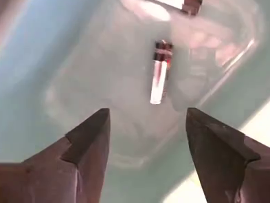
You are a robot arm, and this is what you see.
[request] How far forward is the silvery battery located at column 159, row 73, measured from the fingertips along where the gripper points?
A: 42 mm
B: 78 mm
C: 267 mm
D: 144 mm
[reply] B: 78 mm
[request] Sideways distance, fingertips to the silvery battery located at column 159, row 73?
[reply] 17 mm right
